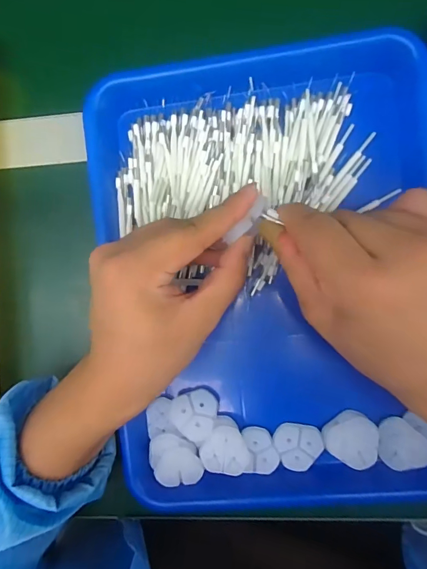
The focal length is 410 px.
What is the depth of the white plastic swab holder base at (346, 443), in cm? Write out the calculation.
Edge pixels: (352, 410), (352, 469)
True size ~ 4.4 cm
Size in the image = 469 - 410 = 59 px
Distance = focal length * true size / size in the image = 410 * 4.4 / 59 = 30.6 cm
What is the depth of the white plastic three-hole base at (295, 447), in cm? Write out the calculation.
Edge pixels: (272, 443), (323, 443)
True size ~ 3.9 cm
Size in the image = 323 - 272 = 51 px
Distance = focal length * true size / size in the image = 410 * 3.9 / 51 = 31.4 cm
